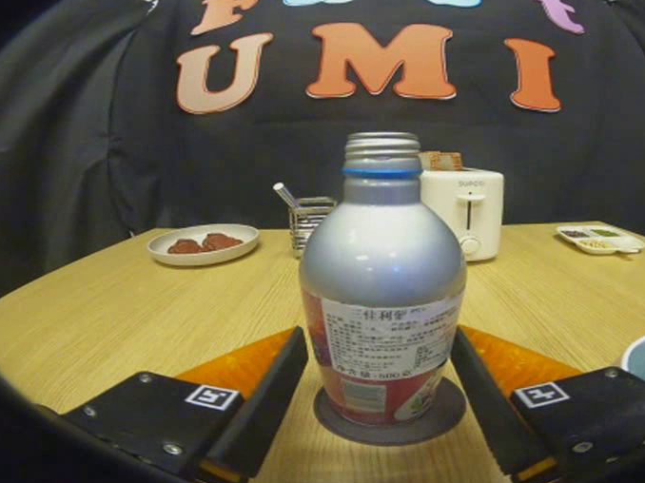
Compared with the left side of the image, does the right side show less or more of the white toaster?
more
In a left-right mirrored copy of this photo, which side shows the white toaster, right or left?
left
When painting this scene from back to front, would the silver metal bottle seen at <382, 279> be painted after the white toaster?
yes
